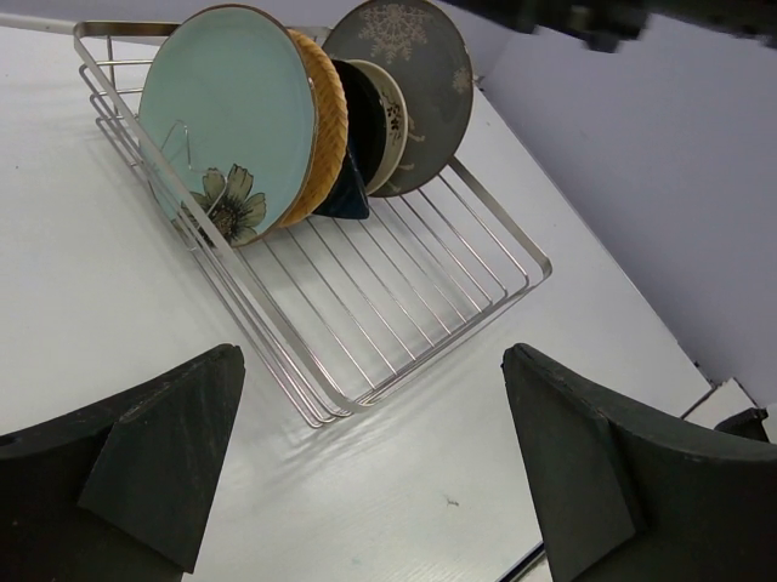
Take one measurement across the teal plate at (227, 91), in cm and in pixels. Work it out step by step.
True size ≈ 17.6 cm
Edges: (178, 29), (298, 194)
Size in pixels = √((298 − 178)² + (194 − 29)²) = 204 px
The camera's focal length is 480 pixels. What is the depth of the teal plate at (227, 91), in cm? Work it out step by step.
Depth = focal length × true size ÷ size in pixels = 480 × 17.6 ÷ 204 = 41.4 cm
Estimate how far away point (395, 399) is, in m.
0.456
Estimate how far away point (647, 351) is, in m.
0.695
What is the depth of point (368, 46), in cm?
52.8
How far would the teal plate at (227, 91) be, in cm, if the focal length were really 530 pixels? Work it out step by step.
Depth = focal length × true size ÷ size in pixels = 530 × 17.6 ÷ 204 = 45.7 cm
